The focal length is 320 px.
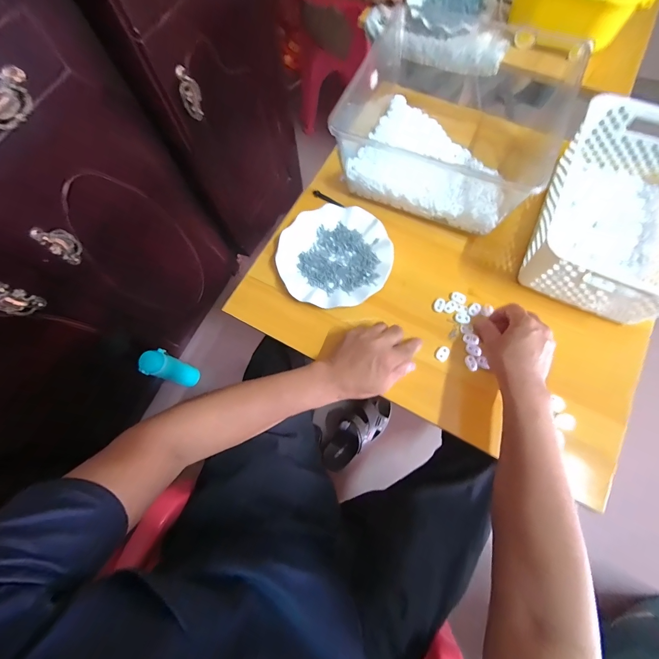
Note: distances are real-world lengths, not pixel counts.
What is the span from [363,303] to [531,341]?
0.236 meters

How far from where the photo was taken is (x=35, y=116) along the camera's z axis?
428 millimetres

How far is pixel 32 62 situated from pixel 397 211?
0.543 m

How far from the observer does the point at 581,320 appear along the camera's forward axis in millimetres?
507

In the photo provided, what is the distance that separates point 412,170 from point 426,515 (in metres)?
0.571

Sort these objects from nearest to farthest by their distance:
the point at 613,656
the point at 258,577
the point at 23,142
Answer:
1. the point at 258,577
2. the point at 23,142
3. the point at 613,656

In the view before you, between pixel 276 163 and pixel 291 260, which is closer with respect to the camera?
pixel 291 260

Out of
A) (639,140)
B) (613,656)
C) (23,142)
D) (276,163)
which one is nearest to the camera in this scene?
(23,142)

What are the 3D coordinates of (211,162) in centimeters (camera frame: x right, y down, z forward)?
(-28.5, -40.3, 77.0)

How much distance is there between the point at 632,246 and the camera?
1.590 feet

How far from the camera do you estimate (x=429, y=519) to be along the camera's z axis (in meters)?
0.481

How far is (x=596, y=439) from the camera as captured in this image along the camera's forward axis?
452 mm

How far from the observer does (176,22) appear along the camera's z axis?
1.682ft

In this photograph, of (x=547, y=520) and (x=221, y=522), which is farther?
(x=221, y=522)

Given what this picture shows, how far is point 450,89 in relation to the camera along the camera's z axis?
86.9cm

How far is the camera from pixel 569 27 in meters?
0.622

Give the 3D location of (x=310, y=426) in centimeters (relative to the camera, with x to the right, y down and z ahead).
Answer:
(-3.5, 17.9, 58.7)

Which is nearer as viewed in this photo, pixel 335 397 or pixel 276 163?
pixel 335 397

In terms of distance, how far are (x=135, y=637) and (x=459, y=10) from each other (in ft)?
3.606

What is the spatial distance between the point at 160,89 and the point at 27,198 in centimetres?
27.8

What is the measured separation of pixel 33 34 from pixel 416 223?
578 mm

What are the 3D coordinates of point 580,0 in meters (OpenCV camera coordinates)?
(0.462, -0.604, 0.585)

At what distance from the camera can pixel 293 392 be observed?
16.04 inches
